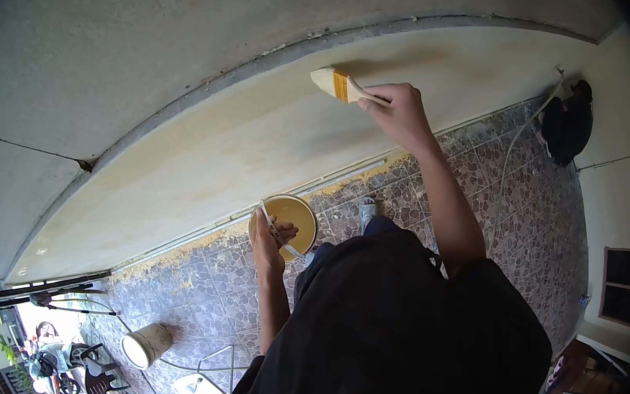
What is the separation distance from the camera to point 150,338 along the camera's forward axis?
125.3cm

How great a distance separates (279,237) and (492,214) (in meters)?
1.579

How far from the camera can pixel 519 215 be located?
4.343ft

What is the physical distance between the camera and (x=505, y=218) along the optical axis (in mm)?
1323

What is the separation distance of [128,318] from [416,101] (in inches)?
100.80

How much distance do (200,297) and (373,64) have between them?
1.716 meters

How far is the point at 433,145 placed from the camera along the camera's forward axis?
1.034 ft

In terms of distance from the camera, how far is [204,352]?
144.2cm

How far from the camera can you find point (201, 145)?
0.472m

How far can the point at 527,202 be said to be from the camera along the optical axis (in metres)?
1.294

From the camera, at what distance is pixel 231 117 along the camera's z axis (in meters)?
0.424

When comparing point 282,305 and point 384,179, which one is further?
point 384,179

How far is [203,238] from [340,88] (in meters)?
1.480

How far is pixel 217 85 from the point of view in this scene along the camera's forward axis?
338 mm

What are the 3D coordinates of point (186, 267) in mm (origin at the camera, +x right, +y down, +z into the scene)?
(-928, 512, 1509)

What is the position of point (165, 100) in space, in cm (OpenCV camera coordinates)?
(-25.5, -16.7, 33.0)

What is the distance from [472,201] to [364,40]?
1.461 meters

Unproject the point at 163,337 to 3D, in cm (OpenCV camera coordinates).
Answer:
(-121.0, 114.1, 139.6)

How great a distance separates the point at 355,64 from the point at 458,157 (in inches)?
53.70

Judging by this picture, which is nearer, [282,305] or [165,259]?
[282,305]
